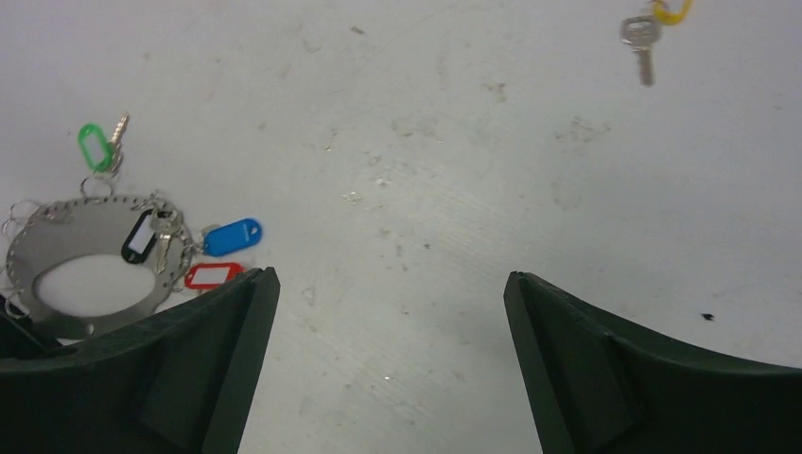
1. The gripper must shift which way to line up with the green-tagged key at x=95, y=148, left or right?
left
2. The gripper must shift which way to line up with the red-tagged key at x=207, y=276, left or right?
left
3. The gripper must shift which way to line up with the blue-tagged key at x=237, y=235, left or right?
left
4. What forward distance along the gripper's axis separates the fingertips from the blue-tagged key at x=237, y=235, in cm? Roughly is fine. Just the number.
12
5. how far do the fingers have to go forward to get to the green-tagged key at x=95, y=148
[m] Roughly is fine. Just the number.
0.20
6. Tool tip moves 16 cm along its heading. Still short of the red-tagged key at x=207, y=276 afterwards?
No.
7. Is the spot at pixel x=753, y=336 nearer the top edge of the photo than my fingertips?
No.
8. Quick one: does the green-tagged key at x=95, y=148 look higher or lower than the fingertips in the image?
Higher.
